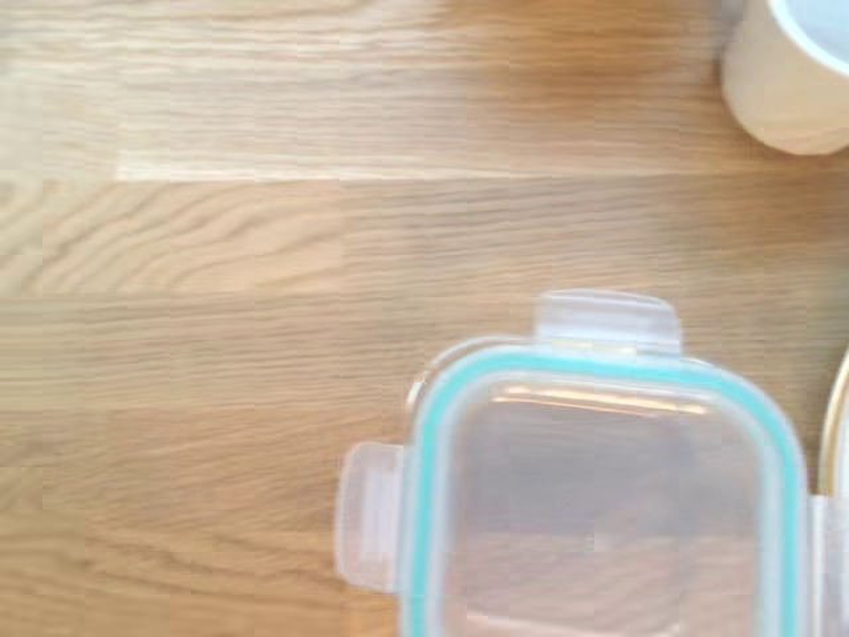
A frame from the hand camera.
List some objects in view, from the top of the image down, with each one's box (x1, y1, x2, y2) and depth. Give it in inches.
white cup: [723, 0, 849, 155]; 11.5 in
clear food container: [337, 291, 813, 637]; 12.9 in

